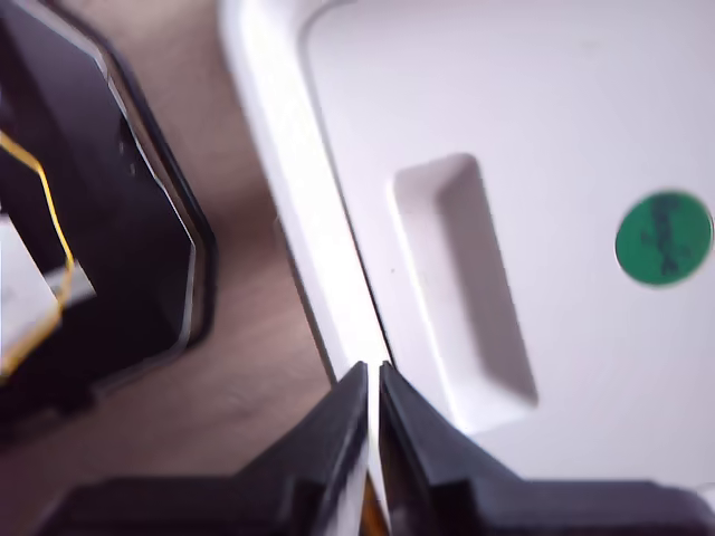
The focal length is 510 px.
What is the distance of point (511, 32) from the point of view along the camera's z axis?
167mm

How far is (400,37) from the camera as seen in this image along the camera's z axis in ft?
0.542

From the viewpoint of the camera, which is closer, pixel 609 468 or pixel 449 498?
pixel 449 498

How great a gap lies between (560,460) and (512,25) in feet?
0.529

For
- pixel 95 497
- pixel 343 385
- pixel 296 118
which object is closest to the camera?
pixel 95 497

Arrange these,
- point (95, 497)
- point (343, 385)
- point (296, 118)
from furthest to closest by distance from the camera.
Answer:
point (296, 118)
point (343, 385)
point (95, 497)

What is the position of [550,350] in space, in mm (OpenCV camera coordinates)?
(70, 31, 191)

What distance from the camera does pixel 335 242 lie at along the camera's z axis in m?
0.175

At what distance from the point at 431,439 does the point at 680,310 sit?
0.483 ft

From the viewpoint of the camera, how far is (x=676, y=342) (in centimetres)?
19.3

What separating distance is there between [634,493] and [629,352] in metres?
0.154

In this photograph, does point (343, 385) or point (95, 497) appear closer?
point (95, 497)

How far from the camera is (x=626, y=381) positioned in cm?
19.5

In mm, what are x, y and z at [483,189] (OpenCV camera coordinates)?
(41, -28, 177)

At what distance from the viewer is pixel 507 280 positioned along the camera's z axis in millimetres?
184

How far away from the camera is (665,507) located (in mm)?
53

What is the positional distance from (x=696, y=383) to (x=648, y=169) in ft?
0.283

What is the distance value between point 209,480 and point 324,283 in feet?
0.376

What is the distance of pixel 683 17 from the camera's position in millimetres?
170

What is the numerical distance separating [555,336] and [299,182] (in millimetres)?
109

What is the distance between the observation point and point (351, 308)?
17.9 cm

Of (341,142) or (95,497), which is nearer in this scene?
(95,497)

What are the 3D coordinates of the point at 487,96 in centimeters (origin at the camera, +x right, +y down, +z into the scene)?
(4.1, -5.8, 17.1)
